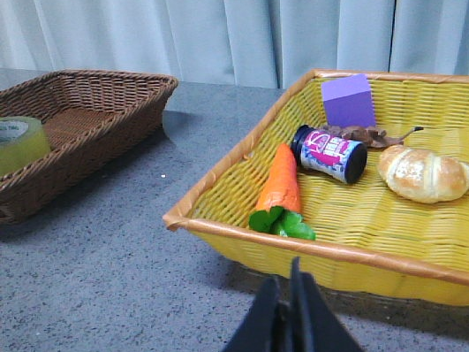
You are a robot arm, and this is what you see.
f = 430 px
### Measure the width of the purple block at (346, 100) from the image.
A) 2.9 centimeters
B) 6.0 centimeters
B

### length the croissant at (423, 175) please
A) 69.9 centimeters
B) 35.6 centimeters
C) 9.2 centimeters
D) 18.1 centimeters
C

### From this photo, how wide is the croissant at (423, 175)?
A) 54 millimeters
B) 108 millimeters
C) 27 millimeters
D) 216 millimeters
A

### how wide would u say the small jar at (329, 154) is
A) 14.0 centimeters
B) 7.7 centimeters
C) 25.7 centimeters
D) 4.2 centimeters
D

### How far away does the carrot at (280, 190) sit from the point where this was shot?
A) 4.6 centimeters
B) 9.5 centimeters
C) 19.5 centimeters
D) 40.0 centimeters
D

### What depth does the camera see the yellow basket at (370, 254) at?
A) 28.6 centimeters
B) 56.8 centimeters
A

